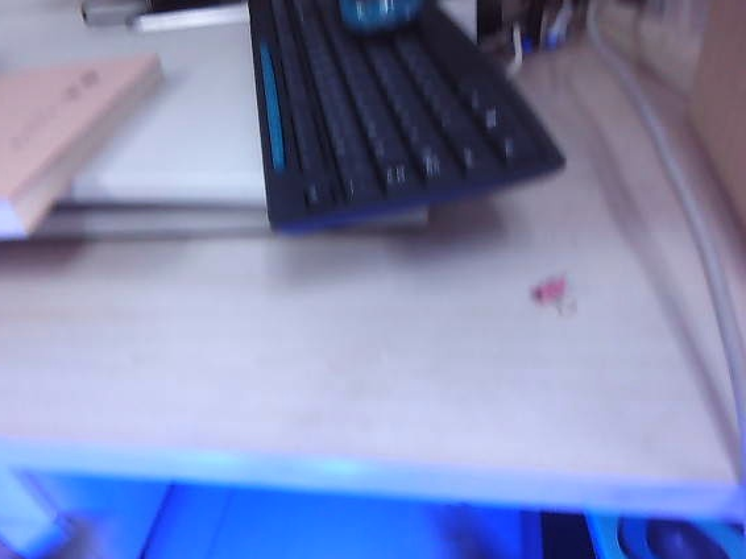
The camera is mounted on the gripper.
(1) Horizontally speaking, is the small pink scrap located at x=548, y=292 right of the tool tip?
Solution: yes
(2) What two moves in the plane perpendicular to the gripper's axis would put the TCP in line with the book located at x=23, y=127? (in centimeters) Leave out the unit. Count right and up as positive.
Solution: [-21.4, -4.6]
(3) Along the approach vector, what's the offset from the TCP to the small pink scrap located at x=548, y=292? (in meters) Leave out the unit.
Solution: 0.209
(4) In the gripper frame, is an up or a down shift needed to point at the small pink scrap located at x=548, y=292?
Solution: down
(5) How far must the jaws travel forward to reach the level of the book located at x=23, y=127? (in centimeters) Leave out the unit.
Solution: 35.0
